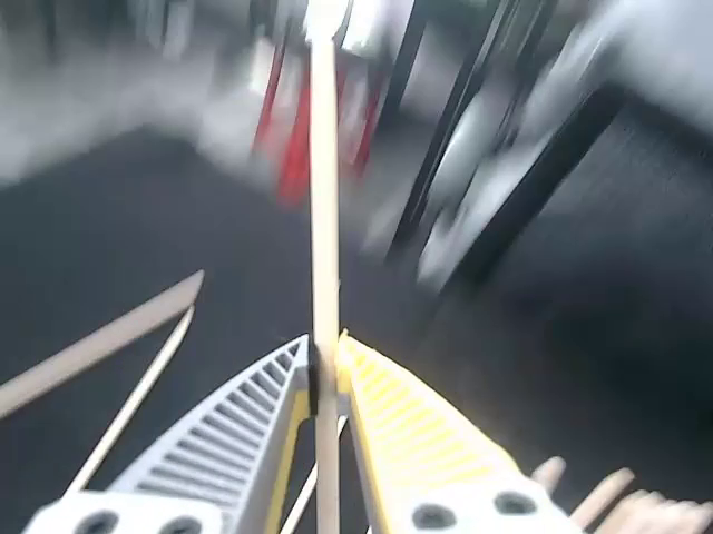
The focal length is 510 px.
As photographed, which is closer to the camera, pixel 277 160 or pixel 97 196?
pixel 97 196

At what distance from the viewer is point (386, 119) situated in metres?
2.083

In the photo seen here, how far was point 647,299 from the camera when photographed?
0.552 meters

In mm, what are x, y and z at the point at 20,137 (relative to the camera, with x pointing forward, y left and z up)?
(1509, 965, 370)

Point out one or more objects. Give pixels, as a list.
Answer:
- pale wooden chopstick (324, 223)

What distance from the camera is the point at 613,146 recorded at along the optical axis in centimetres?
42.8

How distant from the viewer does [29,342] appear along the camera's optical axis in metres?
0.363

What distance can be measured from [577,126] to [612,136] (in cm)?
2.8

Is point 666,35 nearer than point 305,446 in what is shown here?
No

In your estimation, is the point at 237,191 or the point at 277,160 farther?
the point at 277,160

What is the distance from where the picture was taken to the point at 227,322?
16.37 inches

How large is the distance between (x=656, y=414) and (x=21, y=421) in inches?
20.22

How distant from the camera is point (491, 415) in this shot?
0.419 metres

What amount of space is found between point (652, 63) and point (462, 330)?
396 mm

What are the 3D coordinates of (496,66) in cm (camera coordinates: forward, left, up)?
(118.3, -35.4, 45.6)

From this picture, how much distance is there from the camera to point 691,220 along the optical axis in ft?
1.487

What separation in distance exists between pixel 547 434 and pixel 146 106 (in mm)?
1743

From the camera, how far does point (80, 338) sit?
1.228ft
